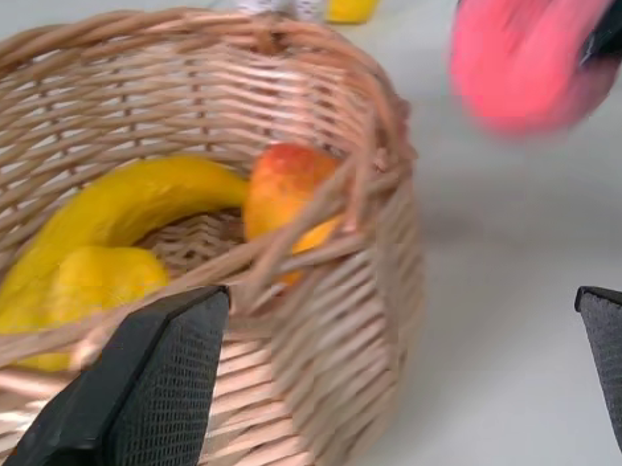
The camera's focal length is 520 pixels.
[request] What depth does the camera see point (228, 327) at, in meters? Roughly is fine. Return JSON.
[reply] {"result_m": 0.11}
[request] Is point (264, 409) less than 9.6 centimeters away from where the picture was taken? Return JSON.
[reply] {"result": false}
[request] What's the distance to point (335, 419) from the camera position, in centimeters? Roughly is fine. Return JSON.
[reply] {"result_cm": 15}
